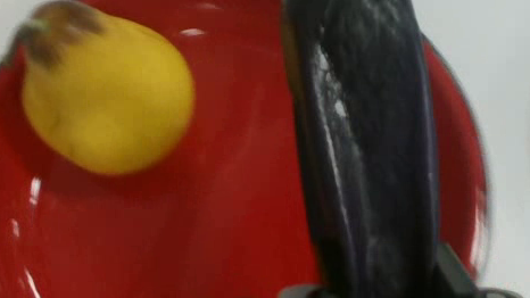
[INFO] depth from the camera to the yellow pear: 0.289m
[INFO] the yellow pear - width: 0.079m
